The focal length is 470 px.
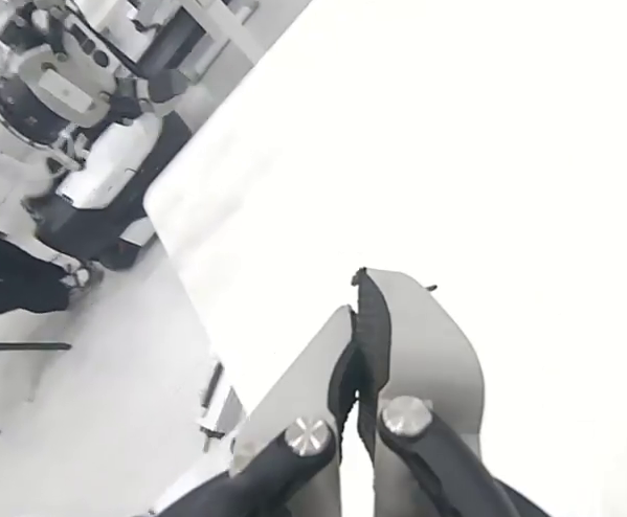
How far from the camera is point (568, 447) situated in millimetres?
270

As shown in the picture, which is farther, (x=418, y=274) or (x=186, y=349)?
(x=186, y=349)

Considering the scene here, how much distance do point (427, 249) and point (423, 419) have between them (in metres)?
0.347

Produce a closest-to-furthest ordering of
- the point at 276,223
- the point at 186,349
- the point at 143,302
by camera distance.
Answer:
1. the point at 276,223
2. the point at 186,349
3. the point at 143,302

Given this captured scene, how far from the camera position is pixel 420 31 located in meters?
0.549

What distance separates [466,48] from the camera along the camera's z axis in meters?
0.486

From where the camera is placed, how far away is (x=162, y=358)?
1.793 metres

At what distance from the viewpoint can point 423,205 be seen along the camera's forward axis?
43.8 cm

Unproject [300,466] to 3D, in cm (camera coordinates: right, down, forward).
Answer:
(-0.2, 3.6, 7.8)

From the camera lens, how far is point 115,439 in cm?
178.1

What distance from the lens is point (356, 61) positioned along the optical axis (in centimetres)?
60.4

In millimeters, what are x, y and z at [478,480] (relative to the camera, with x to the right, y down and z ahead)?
(27, 36, 69)

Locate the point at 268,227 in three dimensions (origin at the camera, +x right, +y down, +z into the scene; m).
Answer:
(-0.047, -0.032, 0.578)

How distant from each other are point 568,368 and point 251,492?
289mm

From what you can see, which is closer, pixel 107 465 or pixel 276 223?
pixel 276 223

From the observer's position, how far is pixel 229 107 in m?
0.758

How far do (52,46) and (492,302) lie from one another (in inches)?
17.58

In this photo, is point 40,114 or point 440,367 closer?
point 440,367

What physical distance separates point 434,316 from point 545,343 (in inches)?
10.01

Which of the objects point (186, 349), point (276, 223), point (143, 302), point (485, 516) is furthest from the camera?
point (143, 302)

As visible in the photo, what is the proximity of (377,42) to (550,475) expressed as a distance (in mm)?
521

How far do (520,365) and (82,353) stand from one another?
2.184 metres

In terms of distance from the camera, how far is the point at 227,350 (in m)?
0.534
